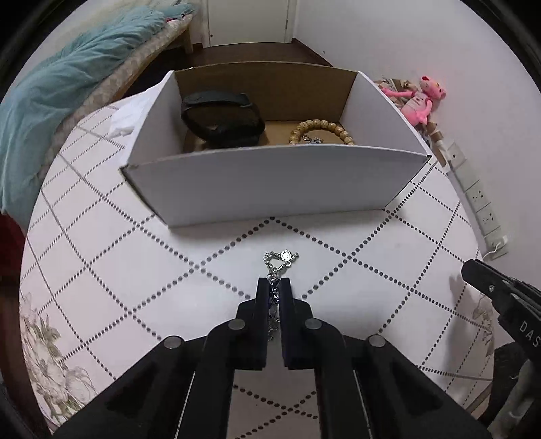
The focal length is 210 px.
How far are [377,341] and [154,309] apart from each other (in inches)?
5.18

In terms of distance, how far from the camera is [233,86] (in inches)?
6.02

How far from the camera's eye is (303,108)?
18.5 cm

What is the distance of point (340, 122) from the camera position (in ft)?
0.664

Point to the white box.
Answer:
(271, 182)

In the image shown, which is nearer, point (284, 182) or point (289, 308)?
point (289, 308)

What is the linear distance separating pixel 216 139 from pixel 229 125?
18 mm

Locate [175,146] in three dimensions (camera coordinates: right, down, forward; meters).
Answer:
(-0.078, -0.067, 0.146)

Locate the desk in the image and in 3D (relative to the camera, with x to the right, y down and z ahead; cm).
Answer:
[135,270], at (-10.0, 3.0, 12.6)

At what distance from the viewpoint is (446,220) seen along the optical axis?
0.166 metres

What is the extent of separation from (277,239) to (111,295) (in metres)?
0.135

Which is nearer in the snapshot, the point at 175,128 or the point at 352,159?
the point at 352,159

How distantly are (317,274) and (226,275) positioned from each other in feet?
0.200

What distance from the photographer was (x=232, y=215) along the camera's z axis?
0.459ft

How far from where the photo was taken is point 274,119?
19.4 cm

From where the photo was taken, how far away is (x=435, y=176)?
0.192 metres

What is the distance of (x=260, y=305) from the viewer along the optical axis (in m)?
0.089

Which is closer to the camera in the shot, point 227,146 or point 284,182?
point 284,182

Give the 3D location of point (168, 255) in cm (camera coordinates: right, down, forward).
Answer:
(-7.3, 1.8, 13.4)
